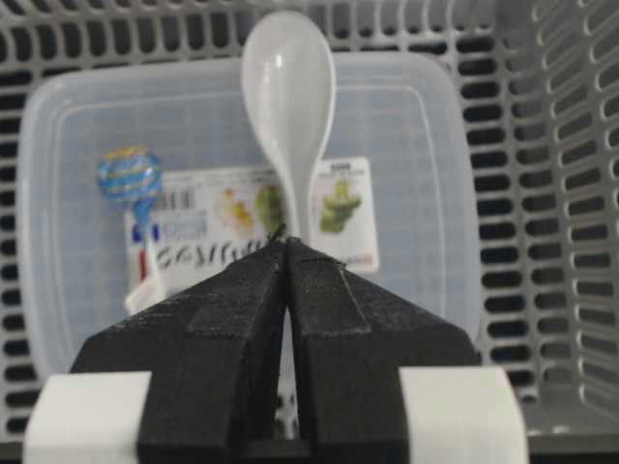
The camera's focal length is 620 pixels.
the spot at pixel (428, 133) observed depth - 295 millimetres
the spot at pixel (25, 416) distance from lens - 349 millimetres
lens-to-spot at pixel (451, 42) distance - 380 millimetres
